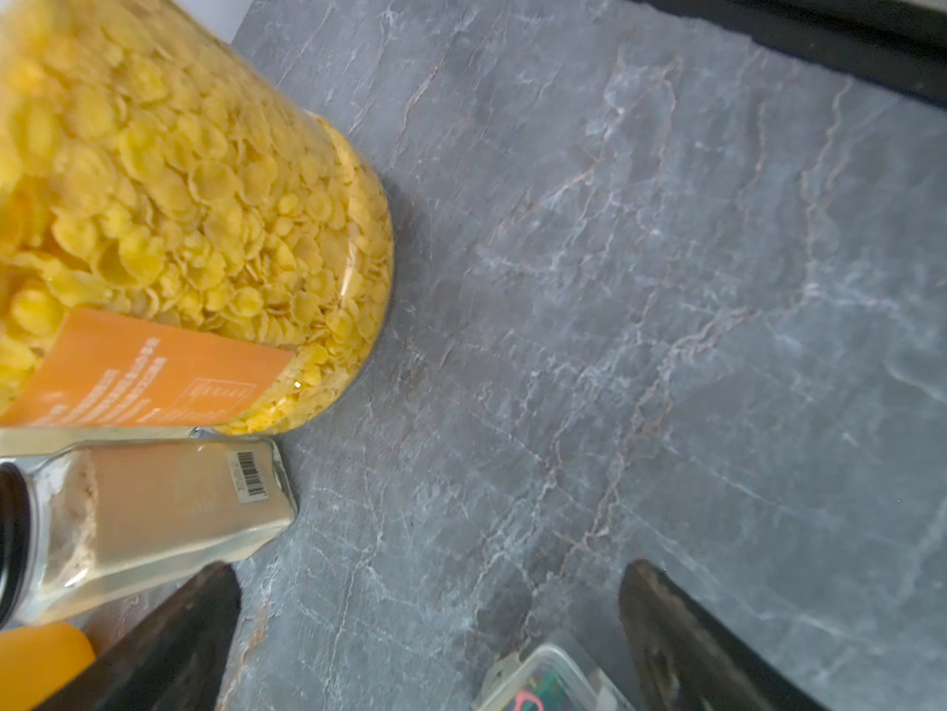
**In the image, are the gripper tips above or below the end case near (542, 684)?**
above

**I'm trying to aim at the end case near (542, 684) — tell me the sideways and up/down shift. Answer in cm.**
right by 4 centimetres / down by 6 centimetres

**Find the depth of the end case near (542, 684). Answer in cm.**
13 centimetres

